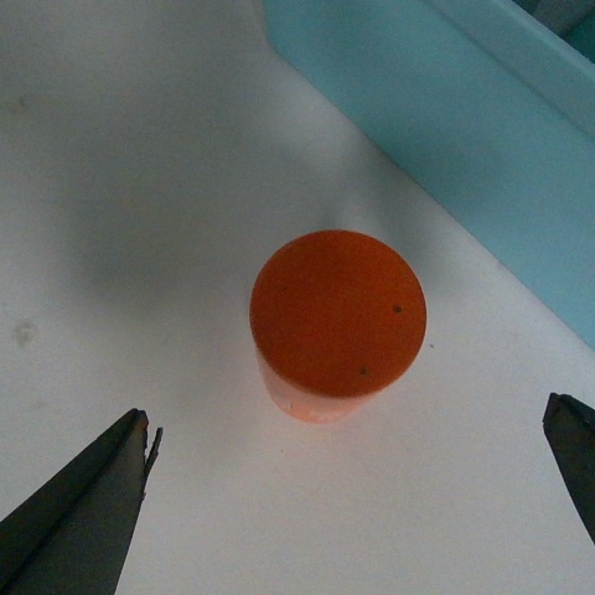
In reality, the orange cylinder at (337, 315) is 5 cm wide.
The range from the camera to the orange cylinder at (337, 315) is 13 cm.
